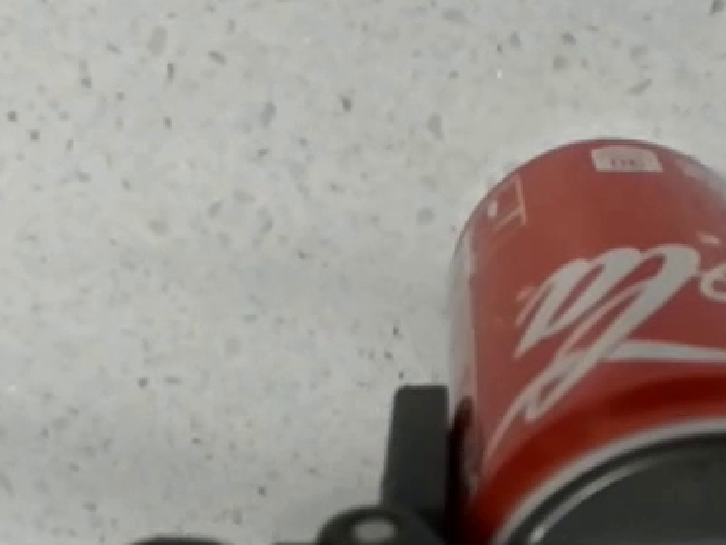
What distance separates the surface at column 202, row 118 from the camera? Reply in plain English.
21.8 cm, roughly.
What is the distance between the camera and the surface at column 274, row 329? Reply in plain English.
23.2 cm, roughly.
The surface at column 48, row 121 closer than the surface at column 485, row 284?
No.
Can you tell if the surface at column 446, row 109 is more than 9 cm away from the camera?
Yes.
